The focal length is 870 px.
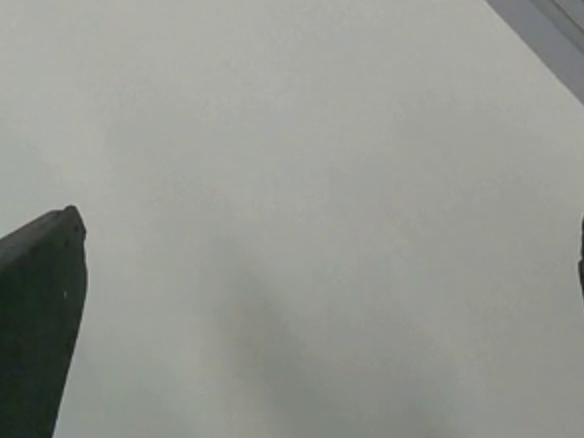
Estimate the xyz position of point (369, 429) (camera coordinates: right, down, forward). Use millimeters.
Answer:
(20, 53, 226)

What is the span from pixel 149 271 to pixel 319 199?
5.3 centimetres

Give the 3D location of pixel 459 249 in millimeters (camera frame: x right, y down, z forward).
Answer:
(49, 8, 252)

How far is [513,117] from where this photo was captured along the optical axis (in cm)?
27.7

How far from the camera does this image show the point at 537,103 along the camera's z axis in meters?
0.28

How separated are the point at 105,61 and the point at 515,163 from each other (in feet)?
0.44

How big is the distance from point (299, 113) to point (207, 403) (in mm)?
95

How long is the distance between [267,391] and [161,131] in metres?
0.09

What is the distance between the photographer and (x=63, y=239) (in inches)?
5.42

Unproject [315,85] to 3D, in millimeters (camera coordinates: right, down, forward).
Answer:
(8, -44, 279)

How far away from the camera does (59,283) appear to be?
5.41 inches

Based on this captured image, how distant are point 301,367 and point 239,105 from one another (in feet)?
0.29

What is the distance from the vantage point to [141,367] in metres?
0.23

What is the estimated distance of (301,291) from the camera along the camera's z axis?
0.799 feet

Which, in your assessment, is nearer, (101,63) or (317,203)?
(317,203)

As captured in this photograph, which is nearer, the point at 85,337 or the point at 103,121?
the point at 85,337

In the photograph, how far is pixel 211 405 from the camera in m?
0.23

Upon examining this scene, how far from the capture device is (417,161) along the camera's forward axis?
0.27 meters

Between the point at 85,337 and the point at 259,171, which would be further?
the point at 259,171

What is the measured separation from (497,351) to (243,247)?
7.6 centimetres

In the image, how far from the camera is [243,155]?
26.5cm

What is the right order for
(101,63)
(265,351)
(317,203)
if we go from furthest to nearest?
(101,63), (317,203), (265,351)

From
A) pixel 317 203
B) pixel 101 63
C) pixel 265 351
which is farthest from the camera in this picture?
pixel 101 63
